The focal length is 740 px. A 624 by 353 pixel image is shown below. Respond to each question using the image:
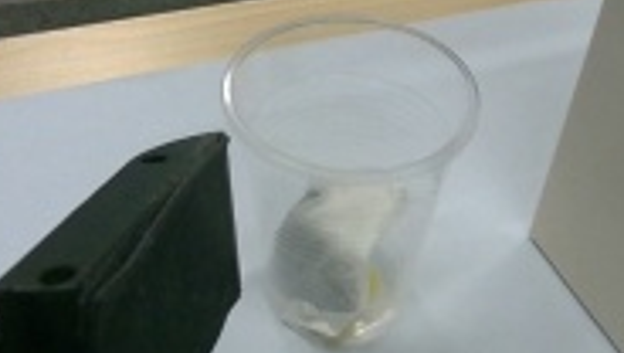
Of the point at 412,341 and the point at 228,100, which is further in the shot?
the point at 412,341

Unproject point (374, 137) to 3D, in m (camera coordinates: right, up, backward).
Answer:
(0.021, 0.013, -0.247)

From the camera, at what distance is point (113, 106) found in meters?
0.336

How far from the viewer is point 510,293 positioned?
0.268 m

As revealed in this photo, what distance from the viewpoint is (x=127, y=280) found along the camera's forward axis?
7.5cm

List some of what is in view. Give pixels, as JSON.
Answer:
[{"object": "cup", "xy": [351, 157]}]

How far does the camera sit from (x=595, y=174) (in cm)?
23.3

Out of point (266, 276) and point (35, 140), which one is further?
point (35, 140)

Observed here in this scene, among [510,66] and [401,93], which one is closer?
[401,93]

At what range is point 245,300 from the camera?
0.267m

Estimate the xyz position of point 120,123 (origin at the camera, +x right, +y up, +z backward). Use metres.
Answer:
(-0.079, 0.023, -0.329)

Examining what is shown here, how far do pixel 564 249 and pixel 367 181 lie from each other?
4.59 inches

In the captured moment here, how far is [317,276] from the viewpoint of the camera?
0.742 feet

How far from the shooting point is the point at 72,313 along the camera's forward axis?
69 mm

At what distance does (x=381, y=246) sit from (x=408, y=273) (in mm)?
34

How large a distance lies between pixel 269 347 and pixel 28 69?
0.690 ft

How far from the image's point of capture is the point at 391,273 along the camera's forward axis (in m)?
0.228

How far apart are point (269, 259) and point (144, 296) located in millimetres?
161
